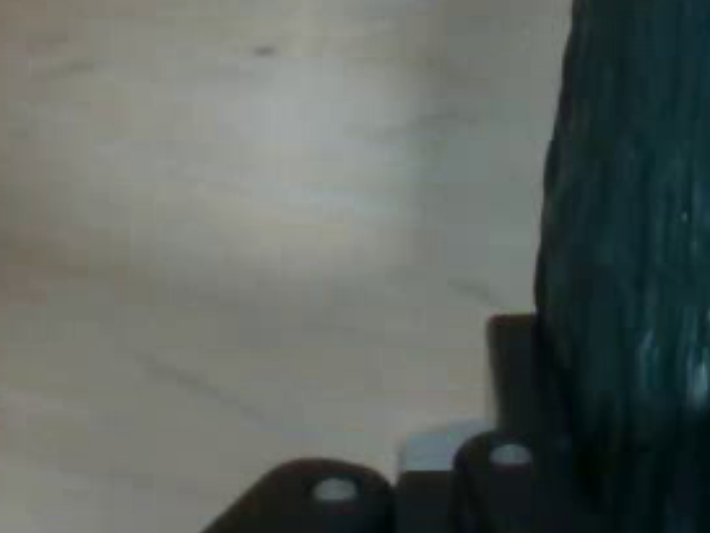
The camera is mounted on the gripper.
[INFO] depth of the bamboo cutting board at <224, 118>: 23.6 cm
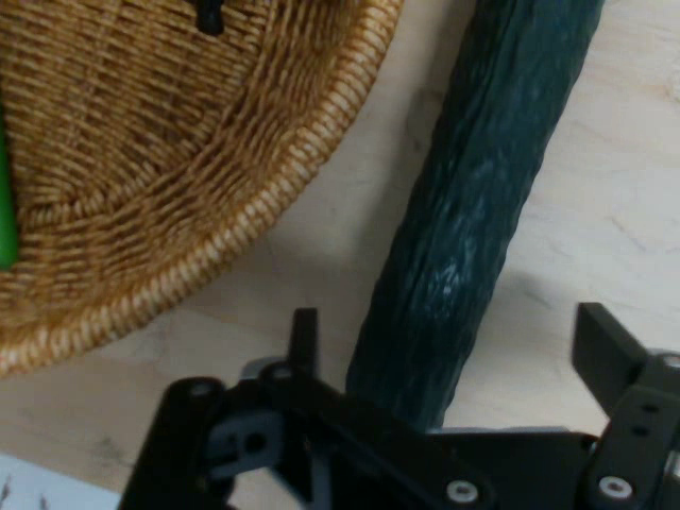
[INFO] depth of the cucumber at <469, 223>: 18.6 cm
